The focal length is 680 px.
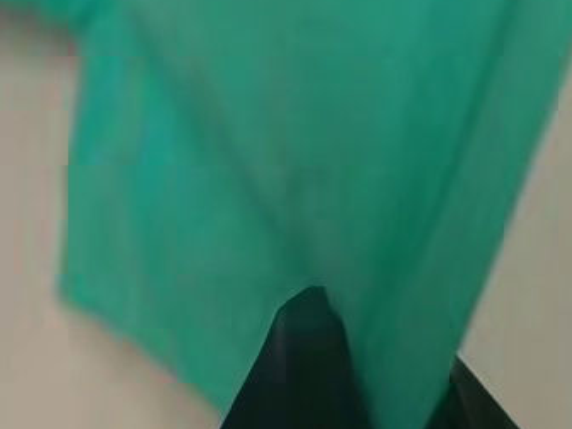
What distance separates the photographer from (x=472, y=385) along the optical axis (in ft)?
0.22

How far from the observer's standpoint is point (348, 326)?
0.251 ft

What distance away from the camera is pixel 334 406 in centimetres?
6.5

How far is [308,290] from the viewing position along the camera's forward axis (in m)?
0.08

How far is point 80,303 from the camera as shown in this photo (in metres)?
0.23
